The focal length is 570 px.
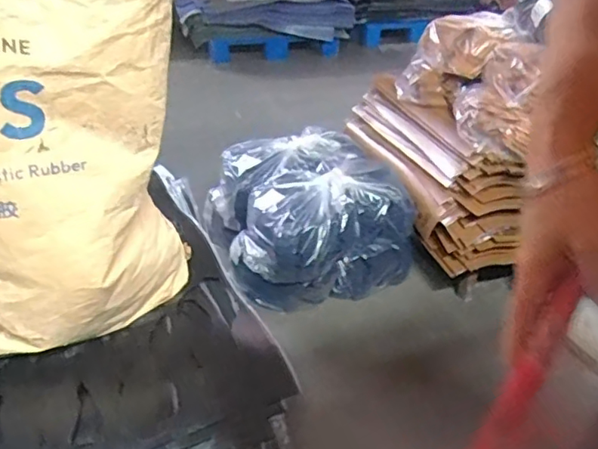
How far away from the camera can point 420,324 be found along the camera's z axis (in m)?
1.451

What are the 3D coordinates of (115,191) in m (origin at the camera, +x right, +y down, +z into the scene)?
(-0.237, -0.042, 0.739)

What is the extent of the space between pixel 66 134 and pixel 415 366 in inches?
38.44

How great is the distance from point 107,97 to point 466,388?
1025 millimetres

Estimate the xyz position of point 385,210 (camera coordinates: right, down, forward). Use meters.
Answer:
(0.218, -0.035, 1.426)

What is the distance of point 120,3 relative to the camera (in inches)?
25.17

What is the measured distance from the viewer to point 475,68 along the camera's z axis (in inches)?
53.72

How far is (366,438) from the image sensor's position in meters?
1.207

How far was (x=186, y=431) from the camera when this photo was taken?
0.755 m

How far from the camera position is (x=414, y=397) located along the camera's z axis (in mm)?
1290

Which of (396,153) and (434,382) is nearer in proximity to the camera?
(434,382)

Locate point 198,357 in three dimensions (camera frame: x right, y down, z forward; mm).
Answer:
(-148, 195, 838)

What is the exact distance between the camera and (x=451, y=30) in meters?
1.429

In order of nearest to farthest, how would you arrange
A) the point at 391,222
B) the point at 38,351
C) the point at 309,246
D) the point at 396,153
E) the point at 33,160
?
the point at 33,160
the point at 38,351
the point at 309,246
the point at 391,222
the point at 396,153

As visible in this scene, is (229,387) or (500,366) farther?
(500,366)

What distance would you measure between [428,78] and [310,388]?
0.831 metres

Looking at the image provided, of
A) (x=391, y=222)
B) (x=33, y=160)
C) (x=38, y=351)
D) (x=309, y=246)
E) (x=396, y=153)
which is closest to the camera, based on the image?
(x=33, y=160)

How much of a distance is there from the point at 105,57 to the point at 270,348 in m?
0.473

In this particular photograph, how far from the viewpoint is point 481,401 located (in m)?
1.283

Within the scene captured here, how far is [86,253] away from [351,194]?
30.97 inches

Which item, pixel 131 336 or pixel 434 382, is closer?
pixel 131 336

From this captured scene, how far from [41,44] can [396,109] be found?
1152 mm

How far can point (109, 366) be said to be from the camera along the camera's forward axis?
0.812 m
